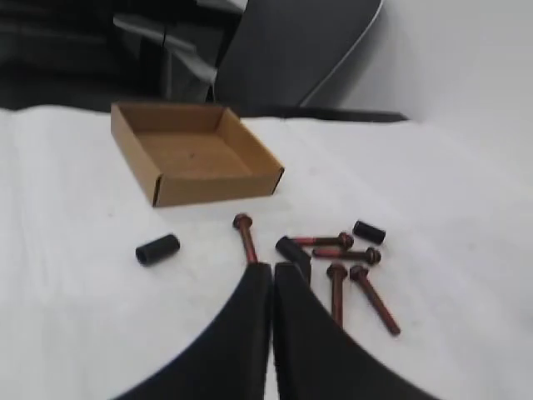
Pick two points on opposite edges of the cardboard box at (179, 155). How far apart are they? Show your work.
Real size ≈ 16.8 cm
Opposite edges: (123, 155), (272, 155)
Size in pixels = 272 − 123 = 149 px
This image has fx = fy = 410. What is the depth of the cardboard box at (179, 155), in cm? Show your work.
Depth = focal length × real size / size in pixels = 410 × 16.8 / 149 = 46.2 cm
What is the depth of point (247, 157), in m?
0.523
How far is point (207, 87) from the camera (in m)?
1.657
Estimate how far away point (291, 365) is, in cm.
7.0
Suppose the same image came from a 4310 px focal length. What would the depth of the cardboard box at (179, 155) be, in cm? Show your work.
Depth = focal length × real size / size in pixels = 4310 × 16.8 / 149 = 486.0 cm
